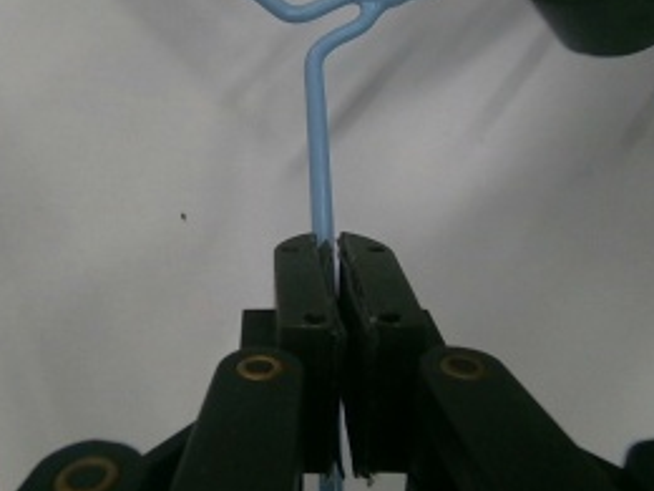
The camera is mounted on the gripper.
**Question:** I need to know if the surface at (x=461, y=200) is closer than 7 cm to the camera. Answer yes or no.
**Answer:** no

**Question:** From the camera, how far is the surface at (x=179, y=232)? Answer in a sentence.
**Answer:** The estimated depth of the surface at (x=179, y=232) from the camera is 14.8 cm.

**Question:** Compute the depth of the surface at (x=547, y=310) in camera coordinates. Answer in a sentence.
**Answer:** The photo places the surface at (x=547, y=310) at a depth of 15.0 cm.

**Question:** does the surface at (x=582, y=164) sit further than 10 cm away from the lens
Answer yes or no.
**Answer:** yes

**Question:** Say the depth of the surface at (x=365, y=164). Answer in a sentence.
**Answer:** The camera's distance to the surface at (x=365, y=164) comes out to 15.6 cm.

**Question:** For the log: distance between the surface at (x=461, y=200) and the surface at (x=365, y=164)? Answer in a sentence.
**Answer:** The actual distance between the surface at (x=461, y=200) and the surface at (x=365, y=164) is close to 2.8 cm.

